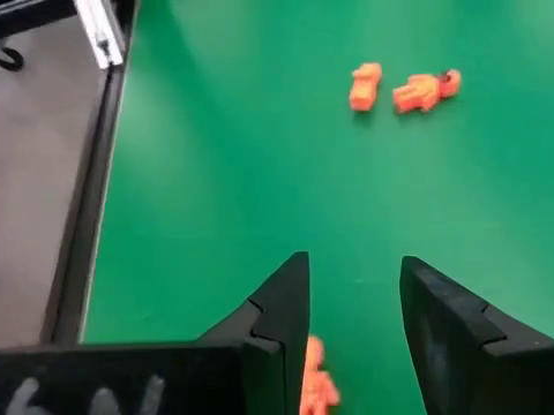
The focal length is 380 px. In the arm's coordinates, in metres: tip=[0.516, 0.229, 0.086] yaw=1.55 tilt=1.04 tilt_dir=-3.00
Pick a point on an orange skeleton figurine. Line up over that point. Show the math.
Orange skeleton figurine: pixel (428, 88)
Where the gripper would land: (380, 335)
Error right in the picture ≈ 0.041 m
Error up in the picture ≈ 0.122 m
Picture right, in the arm's axes = (cos(yaw), sin(yaw)) = (cos(1.55), sin(1.55)) = (0.021, 1.000)
Picture up, in the arm's axes = (-sin(yaw), cos(yaw)) = (-1.000, 0.021)
Move = error right × picture right + error up × picture up = 0.041 × (0.021, 1.000) + 0.122 × (-1.000, 0.021) = (-0.121, 0.044) m
New position = tip + move = (0.516, 0.229) + (-0.121, 0.044) = (0.395, 0.273) m
Distance to move = √((-0.121)² + 0.044²) = 0.129 m
Lined up already (within 0.02 m)? 0.129 ≥ 0.02, so no
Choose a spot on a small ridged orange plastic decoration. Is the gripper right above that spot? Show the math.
Small ridged orange plastic decoration: pixel (367, 75)
Where the gripper would land: (380, 335)
Error right in the picture ≈ 0.010 m (measured in the arm's xy plane; from this camera angle, the point appears left of the landing spot)
Error up in the picture ≈ 0.136 m
Picture right, in the arm's axes = (cos(yaw), sin(yaw)) = (cos(1.55), sin(1.55)) = (0.021, 1.000)
Picture up, in the arm's axes = (-sin(yaw), cos(yaw)) = (-1.000, 0.021)
Move = error right × picture right + error up × picture up = 0.010 × (0.021, 1.000) + 0.136 × (-1.000, 0.021) = (-0.136, 0.013) m
New position = tip + move = (0.516, 0.229) + (-0.136, 0.013) = (0.380, 0.242) m
Distance to move = √((-0.136)² + 0.013²) = 0.137 m
Lined up (within 0.02 m)? 0.137 ≥ 0.02, so no
